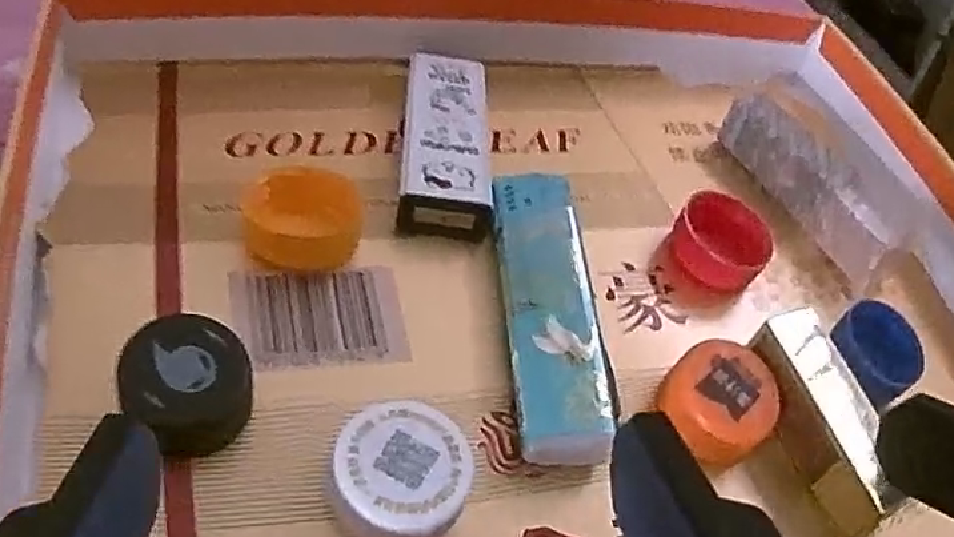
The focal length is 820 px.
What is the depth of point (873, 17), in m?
1.365
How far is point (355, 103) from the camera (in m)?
0.258
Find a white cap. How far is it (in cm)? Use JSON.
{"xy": [403, 461], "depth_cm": 15.8}
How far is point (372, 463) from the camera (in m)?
0.157
